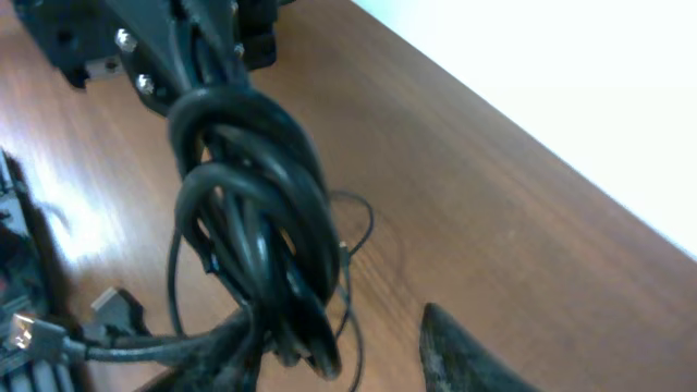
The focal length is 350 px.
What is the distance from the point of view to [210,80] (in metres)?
0.11

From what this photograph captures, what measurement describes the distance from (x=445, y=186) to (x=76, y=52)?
1.642ft

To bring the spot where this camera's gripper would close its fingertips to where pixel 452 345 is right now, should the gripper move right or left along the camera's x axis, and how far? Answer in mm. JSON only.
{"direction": "right", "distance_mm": 21}

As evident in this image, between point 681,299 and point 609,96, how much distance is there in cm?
29.7

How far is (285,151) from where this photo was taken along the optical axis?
0.321 ft

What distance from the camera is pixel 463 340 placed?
2.82 inches

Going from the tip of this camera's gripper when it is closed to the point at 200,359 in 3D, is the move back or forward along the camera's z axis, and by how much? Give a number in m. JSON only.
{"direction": "back", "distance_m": 0.031}

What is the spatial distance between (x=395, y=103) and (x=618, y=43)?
0.34 meters

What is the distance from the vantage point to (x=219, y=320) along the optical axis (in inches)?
16.93

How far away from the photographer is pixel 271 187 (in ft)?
0.31

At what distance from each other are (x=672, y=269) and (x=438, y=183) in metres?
0.35

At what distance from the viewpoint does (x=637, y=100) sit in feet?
1.58

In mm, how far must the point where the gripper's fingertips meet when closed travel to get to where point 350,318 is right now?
366

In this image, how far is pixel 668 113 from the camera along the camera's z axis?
462 millimetres

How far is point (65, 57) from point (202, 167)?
0.10 meters

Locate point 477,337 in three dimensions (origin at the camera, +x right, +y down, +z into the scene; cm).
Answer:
(16.3, 17.6, 43.5)

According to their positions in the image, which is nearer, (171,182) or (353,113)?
(171,182)

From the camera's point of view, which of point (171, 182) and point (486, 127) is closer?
point (171, 182)

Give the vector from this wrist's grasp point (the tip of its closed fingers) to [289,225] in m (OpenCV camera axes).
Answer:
(-0.015, -0.026, 0.002)

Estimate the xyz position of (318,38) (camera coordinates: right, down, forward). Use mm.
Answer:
(-60, -342, 773)

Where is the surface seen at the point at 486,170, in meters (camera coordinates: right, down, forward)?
(0.233, -0.040, 0.588)

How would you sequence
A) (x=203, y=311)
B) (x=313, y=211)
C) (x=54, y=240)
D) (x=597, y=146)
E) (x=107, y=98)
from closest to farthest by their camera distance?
(x=313, y=211) < (x=203, y=311) < (x=54, y=240) < (x=597, y=146) < (x=107, y=98)

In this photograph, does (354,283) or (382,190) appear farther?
(382,190)

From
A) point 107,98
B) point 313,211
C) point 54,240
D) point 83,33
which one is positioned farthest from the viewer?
point 107,98

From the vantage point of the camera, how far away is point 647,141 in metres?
0.49

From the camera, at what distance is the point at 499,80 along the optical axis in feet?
2.10

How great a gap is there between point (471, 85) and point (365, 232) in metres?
0.40
